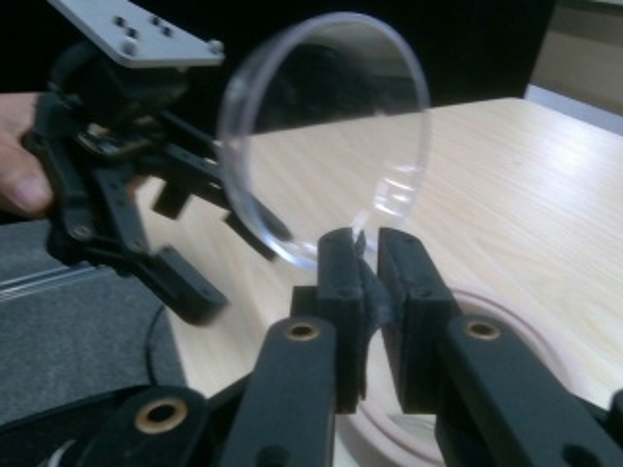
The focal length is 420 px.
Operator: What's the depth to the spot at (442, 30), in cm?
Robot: Depth: 107.3 centimeters.
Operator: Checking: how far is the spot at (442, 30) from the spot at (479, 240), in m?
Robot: Roughly 0.921 meters.
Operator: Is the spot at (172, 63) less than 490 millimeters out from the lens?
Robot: yes
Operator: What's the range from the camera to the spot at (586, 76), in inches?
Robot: I'd estimate 70.3 inches.
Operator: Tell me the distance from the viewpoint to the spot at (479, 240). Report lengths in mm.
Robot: Somewhere near 346 millimeters.
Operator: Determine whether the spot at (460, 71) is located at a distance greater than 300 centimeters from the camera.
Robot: no
